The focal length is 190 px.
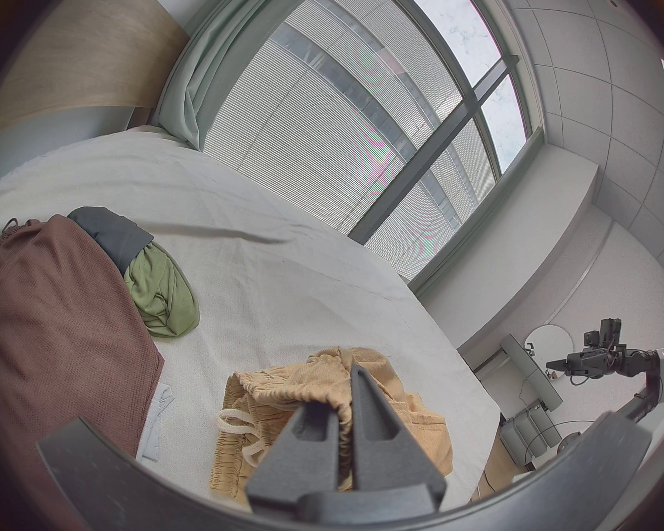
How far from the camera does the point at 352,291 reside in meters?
0.685

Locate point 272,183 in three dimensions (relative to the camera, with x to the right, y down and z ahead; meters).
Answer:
(-0.369, -0.510, 1.115)

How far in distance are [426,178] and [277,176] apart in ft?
3.766

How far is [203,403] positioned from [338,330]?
0.330m

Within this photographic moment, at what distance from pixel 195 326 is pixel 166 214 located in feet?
0.914

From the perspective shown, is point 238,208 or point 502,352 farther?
point 502,352

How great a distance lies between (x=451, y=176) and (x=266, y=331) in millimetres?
1866

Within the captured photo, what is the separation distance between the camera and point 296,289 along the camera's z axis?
477mm

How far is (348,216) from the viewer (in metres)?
1.462

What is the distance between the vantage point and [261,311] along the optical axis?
0.348 metres

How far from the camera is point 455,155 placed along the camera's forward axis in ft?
4.355

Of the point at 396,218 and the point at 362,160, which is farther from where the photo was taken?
the point at 396,218

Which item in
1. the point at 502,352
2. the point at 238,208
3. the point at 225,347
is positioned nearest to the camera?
the point at 225,347

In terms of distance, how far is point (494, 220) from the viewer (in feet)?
5.531

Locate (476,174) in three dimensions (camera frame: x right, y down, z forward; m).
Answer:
(1.448, -0.929, 1.514)

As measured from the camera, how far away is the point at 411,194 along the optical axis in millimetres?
1432

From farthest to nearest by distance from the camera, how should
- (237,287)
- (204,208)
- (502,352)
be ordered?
(502,352) → (204,208) → (237,287)

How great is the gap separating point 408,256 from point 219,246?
5.792 ft

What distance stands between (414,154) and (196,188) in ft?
4.927

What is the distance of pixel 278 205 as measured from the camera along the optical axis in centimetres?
90.7

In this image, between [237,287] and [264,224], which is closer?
[237,287]

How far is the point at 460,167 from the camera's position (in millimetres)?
1416

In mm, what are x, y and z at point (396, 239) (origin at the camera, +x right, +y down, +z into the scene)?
(586, -235, 1669)
